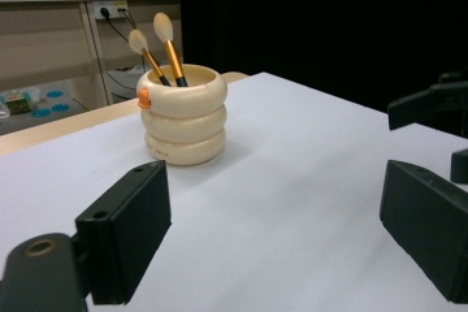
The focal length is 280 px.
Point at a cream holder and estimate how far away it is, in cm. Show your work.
Location: (183, 112)
Endpoints: (141, 114), (225, 114)
Size in the image = 225 - 141 = 84 px
True size ~ 9.5 cm
Distance from the camera = focal length * true size / size in the image = 280 * 9.5 / 84 = 31.7 cm
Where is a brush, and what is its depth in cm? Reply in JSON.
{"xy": [163, 22], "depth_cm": 32.9}
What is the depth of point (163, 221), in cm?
9.3
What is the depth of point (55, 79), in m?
1.406
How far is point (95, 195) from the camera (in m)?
0.293
